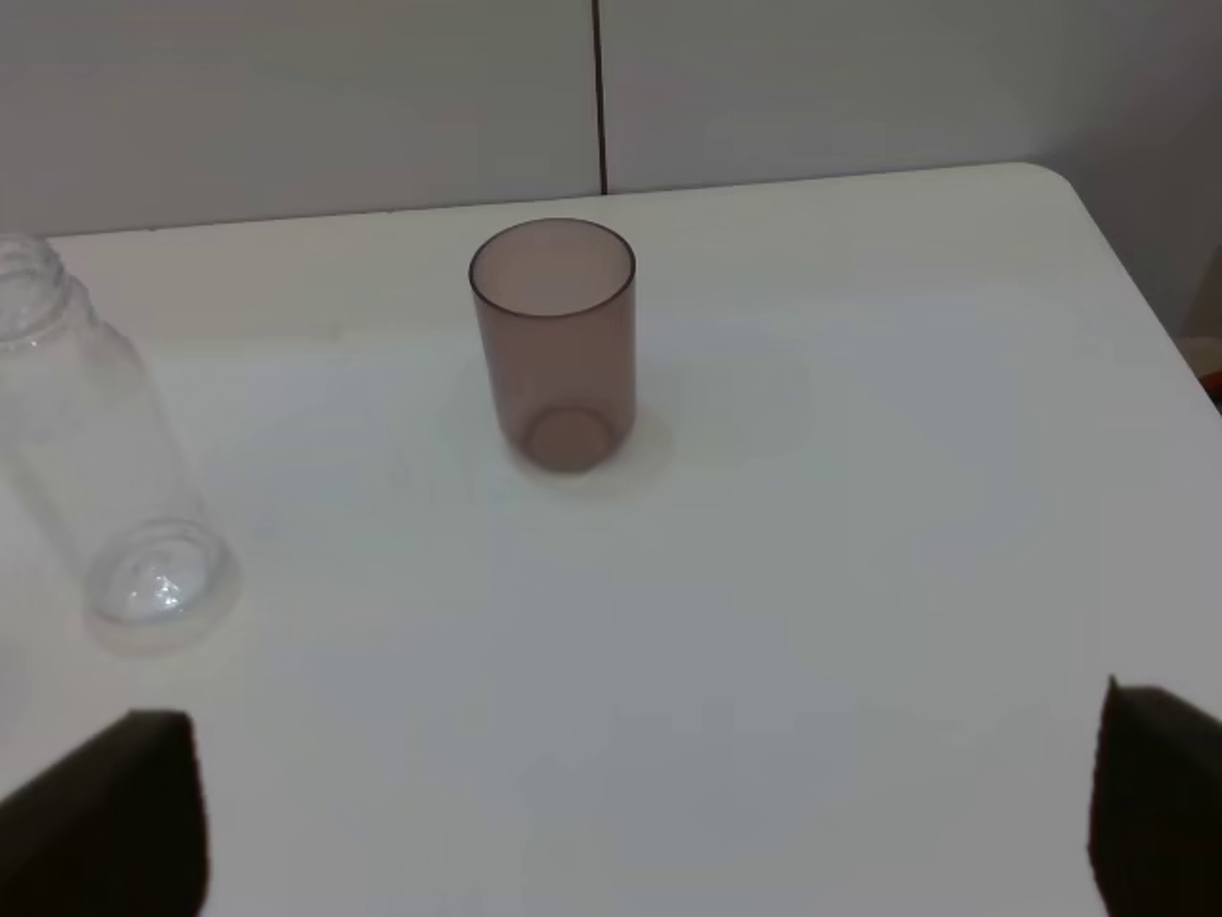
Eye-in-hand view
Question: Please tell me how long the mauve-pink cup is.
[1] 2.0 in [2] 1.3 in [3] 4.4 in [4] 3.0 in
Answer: 3

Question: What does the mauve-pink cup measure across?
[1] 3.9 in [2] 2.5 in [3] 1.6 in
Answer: 2

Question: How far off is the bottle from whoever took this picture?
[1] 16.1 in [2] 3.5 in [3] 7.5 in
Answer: 1

